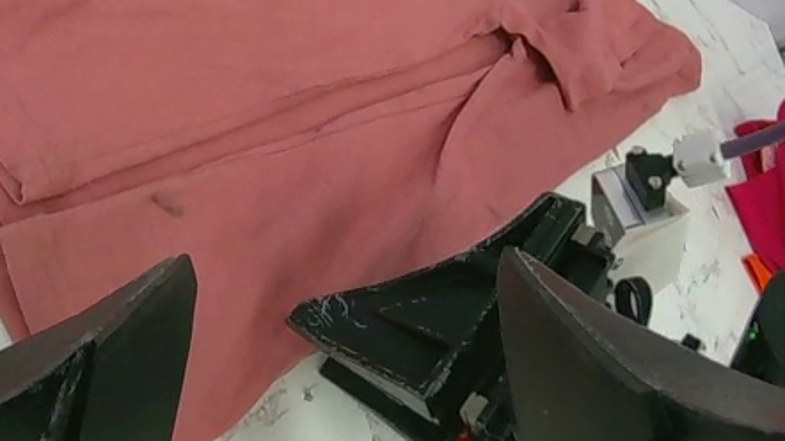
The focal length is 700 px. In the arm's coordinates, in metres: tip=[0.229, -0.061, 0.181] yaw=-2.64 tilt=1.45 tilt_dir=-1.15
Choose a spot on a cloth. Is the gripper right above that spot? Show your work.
Cloth: at (302, 102)
Spot straight below the gripper: (116, 429)
Gap right in the image: about 0.074 m
Gap up in the image: about 0.191 m
Image right, in the arm's axes = (cos(yaw), sin(yaw)) = (cos(-2.64), sin(-2.64)) = (-0.877, -0.481)
Image up, in the arm's axes = (-sin(yaw), cos(yaw)) = (0.481, -0.877)
Move = gap right * image right + gap up * image up = 0.074 * (-0.877, -0.481) + 0.191 * (0.481, -0.877) = (0.027, -0.203) m
New position = tip + move = (0.229, -0.061) + (0.027, -0.203) = (0.256, -0.264) m
Distance to move = sqrt(0.027^2 + (-0.203)^2) = 0.205 m
Lined up (within 0.02 m)? 0.205 >= 0.02, so no
